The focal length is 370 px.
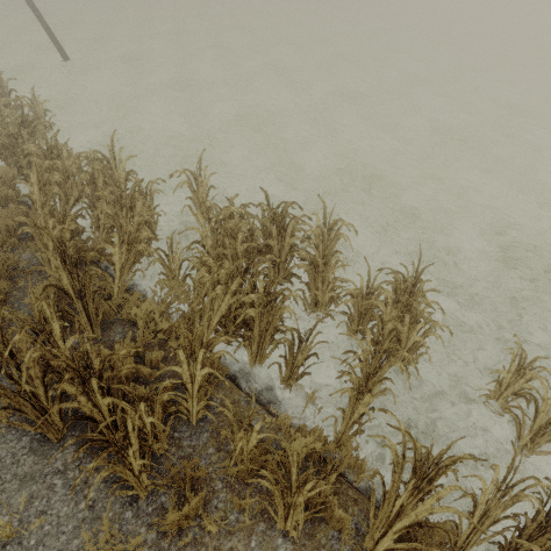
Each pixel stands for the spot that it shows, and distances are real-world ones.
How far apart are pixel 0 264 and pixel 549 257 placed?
11.1m

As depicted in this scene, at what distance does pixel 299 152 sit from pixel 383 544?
10.8 meters

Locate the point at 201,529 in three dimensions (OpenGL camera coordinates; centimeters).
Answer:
(-75, -263, -405)

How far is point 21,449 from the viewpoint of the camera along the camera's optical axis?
466cm

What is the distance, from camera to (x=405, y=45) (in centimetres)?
2576

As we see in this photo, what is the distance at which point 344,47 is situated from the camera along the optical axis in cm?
2454

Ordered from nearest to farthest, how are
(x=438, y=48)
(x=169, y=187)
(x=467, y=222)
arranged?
1. (x=467, y=222)
2. (x=169, y=187)
3. (x=438, y=48)

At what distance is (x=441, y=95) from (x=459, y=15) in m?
30.9

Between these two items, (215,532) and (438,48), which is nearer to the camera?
(215,532)

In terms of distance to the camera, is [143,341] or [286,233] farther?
[286,233]

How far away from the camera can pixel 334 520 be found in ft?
13.2

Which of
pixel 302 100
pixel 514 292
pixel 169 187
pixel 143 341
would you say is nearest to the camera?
pixel 143 341

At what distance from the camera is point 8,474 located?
4463mm

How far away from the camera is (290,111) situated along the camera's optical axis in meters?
15.2

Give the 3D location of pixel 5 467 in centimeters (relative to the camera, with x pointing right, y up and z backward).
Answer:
(-303, -216, -452)

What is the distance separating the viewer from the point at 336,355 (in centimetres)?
622

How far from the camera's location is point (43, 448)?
4669mm

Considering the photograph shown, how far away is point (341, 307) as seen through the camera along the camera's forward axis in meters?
7.03

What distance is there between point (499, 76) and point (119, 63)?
21522 millimetres

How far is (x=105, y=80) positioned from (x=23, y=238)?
12869mm

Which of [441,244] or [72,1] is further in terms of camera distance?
[72,1]
